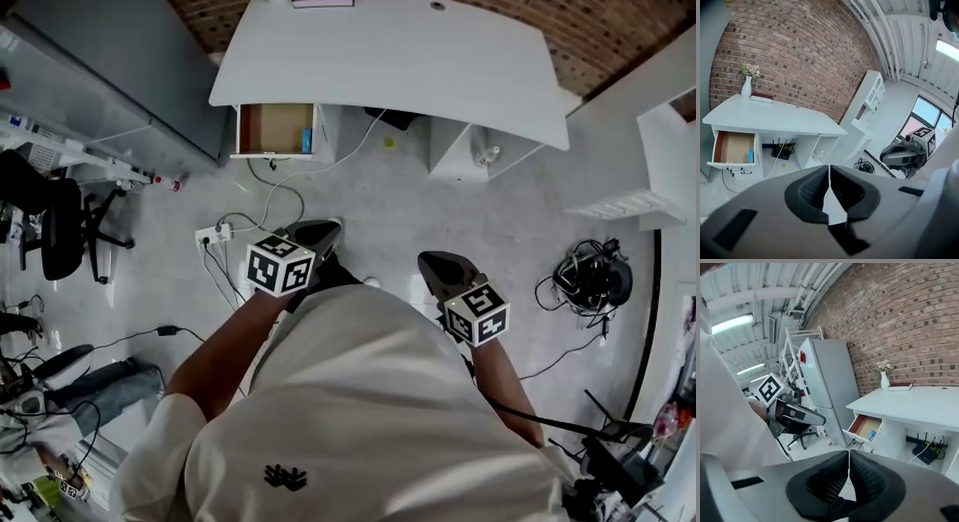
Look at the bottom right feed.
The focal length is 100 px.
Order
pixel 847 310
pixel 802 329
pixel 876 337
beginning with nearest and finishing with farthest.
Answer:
pixel 876 337 → pixel 847 310 → pixel 802 329

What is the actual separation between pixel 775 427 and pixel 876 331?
134.8 centimetres

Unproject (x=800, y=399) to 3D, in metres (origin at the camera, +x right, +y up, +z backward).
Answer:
(-0.592, -0.134, -2.008)

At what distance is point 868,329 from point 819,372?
0.85 meters

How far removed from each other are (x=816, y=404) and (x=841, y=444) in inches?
30.97

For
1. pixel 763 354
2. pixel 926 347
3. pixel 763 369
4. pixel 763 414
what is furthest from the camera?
pixel 763 369

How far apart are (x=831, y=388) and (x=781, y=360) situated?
2890 millimetres

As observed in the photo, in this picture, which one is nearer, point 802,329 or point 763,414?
point 763,414

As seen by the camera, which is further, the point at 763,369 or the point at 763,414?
the point at 763,369

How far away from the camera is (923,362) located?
678mm

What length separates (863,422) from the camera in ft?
3.10

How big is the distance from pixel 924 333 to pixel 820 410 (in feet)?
5.41

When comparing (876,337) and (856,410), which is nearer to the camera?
(856,410)

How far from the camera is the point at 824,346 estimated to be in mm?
1221

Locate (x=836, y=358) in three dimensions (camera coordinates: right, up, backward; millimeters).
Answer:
(94, 477, -1318)

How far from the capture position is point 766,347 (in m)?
3.67

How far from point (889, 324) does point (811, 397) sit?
153.5cm

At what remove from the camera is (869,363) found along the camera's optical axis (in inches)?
49.57

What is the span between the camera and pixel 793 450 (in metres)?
1.81

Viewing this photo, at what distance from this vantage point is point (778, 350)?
4.34 metres

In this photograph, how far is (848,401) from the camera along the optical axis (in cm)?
142.5

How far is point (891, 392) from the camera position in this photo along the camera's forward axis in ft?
2.88

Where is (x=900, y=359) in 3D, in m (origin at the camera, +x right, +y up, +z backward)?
(0.774, 0.388, -0.876)
